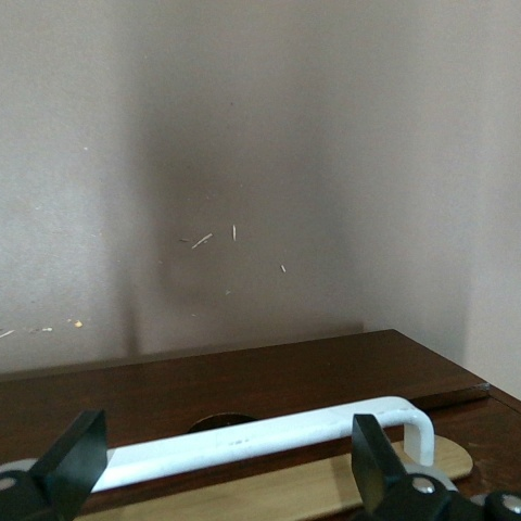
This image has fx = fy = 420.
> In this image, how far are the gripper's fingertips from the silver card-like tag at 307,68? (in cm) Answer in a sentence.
I'd need a view that shows the silver card-like tag, and this one doesn't.
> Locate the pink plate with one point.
This photo doesn't show any pink plate.
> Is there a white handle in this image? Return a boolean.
True
